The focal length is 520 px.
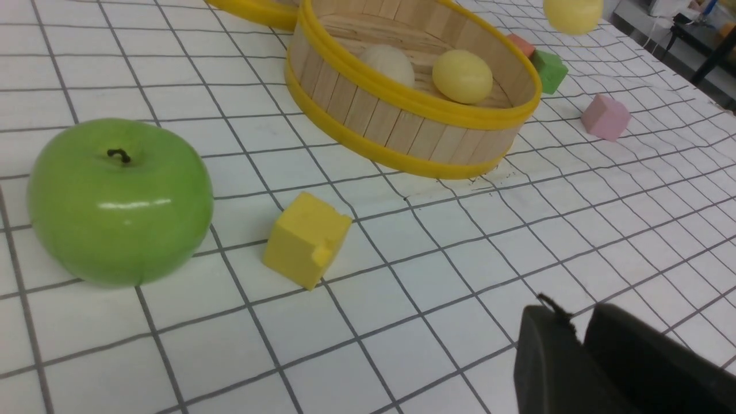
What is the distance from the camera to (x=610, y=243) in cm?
44.3

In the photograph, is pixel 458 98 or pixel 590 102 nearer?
pixel 458 98

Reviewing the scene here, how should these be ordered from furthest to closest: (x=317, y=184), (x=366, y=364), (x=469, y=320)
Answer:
(x=317, y=184) → (x=469, y=320) → (x=366, y=364)

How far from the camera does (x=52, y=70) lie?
13.83 inches

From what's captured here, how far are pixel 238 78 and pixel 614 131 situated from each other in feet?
1.306

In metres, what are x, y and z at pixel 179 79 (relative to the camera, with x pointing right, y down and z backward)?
(-0.145, -0.101, -0.394)

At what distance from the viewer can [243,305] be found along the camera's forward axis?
0.278m

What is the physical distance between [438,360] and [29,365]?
0.656 feet

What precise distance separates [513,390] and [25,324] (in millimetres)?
252

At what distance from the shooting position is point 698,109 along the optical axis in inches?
30.40

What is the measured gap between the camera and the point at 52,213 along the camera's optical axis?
21.8 cm

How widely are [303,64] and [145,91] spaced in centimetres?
11.9

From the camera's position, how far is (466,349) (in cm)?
31.1

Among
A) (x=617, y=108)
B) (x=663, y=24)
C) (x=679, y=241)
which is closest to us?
(x=679, y=241)

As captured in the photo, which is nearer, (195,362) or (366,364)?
(195,362)

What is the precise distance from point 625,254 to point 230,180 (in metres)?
0.327

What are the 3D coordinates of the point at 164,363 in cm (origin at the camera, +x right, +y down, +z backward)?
(-9.6, 6.9, -24.2)

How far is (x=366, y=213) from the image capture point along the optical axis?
1.197 ft

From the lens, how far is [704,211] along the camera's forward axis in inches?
21.45

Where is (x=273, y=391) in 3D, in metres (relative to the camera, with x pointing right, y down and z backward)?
(-0.047, 0.086, -0.251)

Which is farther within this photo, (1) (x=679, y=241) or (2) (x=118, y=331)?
(1) (x=679, y=241)

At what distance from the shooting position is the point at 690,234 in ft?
1.645

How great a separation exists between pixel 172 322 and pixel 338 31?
0.310 m
